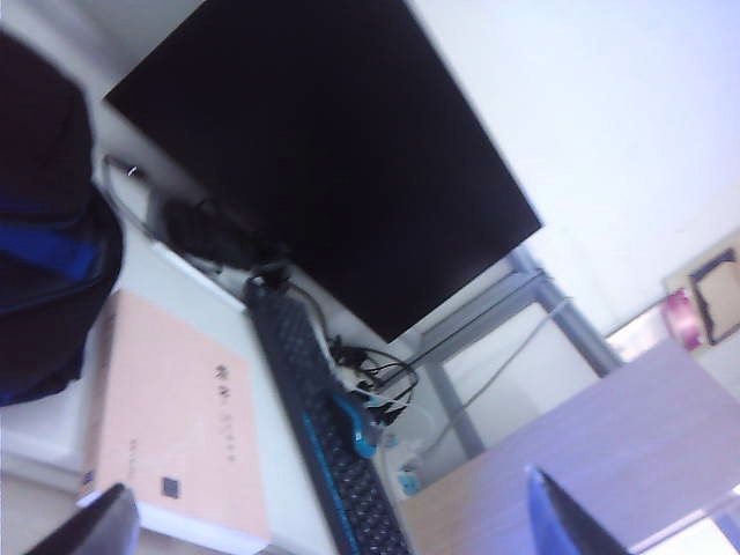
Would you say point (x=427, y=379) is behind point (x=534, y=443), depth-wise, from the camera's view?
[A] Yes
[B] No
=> [A]
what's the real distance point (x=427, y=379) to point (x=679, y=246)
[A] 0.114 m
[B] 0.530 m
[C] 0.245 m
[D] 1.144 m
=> [B]
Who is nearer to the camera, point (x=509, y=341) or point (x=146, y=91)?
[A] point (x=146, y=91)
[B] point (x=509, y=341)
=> [A]
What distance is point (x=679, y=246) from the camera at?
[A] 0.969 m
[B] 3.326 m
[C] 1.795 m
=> [A]
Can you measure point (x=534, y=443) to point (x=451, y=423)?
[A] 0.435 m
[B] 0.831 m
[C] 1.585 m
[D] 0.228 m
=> [D]
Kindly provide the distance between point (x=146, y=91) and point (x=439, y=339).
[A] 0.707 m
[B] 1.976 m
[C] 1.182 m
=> [A]
